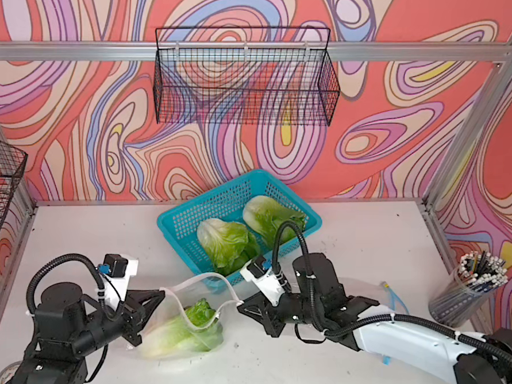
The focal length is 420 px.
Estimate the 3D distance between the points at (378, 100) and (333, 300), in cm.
58.6
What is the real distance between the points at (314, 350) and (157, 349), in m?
0.354
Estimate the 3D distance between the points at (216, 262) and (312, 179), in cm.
41.7
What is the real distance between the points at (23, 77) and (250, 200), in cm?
62.7
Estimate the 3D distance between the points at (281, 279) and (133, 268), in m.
0.269
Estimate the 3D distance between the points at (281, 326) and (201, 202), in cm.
43.8
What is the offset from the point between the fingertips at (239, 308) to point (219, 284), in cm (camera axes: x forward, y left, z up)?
0.7, 4.0, 4.9
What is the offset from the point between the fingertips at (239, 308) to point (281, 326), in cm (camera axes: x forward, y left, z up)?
-6.6, -7.6, -2.4
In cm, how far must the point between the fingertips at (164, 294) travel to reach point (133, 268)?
10.8
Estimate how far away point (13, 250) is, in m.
1.175
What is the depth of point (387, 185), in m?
1.238
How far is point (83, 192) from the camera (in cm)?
123.8
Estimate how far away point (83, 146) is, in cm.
112.1
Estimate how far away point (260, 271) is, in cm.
75.5
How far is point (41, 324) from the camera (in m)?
0.574
